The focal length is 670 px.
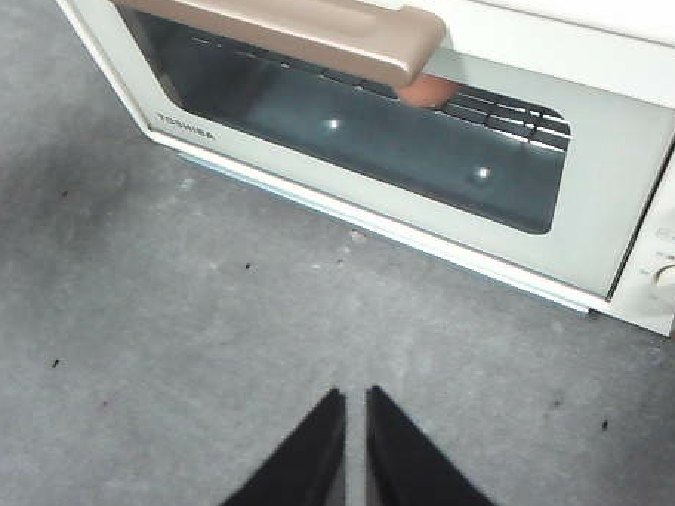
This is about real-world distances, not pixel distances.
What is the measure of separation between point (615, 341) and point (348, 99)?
8.32 inches

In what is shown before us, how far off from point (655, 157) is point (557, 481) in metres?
0.17

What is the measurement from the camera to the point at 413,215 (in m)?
0.35

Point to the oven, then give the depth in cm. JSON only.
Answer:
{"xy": [606, 175], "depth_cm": 24.8}

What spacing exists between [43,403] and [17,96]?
253 mm

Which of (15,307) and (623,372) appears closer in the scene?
(623,372)

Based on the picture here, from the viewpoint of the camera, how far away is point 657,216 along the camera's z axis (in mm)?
248

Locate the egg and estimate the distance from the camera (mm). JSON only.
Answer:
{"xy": [425, 92], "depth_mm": 266}

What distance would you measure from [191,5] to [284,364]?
0.20m

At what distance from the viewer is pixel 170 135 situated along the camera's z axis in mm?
425

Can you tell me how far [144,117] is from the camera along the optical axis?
0.42 meters

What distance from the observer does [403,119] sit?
408mm

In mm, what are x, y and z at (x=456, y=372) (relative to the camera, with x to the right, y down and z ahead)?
(63, 63, 351)

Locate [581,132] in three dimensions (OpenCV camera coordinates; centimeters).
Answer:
(8.6, -4.3, 23.5)

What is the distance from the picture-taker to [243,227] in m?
0.42

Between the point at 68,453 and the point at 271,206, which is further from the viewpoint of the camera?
the point at 271,206

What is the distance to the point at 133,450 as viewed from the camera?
1.178ft

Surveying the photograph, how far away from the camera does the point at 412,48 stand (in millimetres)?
215
